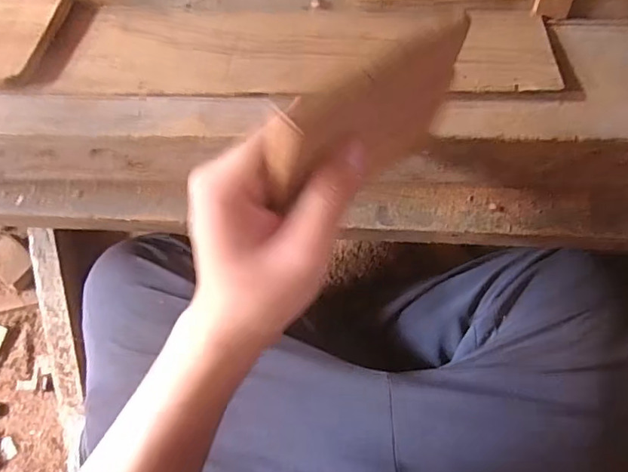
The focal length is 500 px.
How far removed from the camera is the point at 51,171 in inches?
16.23

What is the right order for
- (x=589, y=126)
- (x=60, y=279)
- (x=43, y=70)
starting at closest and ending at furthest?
(x=589, y=126), (x=43, y=70), (x=60, y=279)

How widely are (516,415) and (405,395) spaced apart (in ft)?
0.345

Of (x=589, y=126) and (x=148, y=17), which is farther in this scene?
(x=148, y=17)

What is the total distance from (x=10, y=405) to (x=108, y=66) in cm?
52.4

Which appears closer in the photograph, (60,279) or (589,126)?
(589,126)

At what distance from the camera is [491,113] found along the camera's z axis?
1.190 ft

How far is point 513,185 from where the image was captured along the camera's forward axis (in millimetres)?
393

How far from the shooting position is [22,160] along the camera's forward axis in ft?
1.342

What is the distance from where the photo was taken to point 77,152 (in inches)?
15.55

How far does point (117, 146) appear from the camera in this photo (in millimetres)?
390

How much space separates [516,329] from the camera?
48.6 cm

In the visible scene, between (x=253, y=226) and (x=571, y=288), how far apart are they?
36.6 centimetres

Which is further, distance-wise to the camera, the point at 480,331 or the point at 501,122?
the point at 480,331

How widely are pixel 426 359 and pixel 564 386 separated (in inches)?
5.68

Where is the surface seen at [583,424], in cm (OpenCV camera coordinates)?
(24.8, 17.3, 43.0)

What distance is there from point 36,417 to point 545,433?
645 mm

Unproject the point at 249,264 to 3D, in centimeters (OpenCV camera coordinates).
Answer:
(-3.0, 1.5, 25.0)

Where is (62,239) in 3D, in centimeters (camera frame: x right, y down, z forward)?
(-32.1, 0.6, 69.6)

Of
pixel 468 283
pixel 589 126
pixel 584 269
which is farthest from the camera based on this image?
pixel 468 283

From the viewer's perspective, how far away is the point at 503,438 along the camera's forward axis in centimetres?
42.9

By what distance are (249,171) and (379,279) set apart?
46.0cm

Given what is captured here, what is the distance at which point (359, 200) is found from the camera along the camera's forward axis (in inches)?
16.13
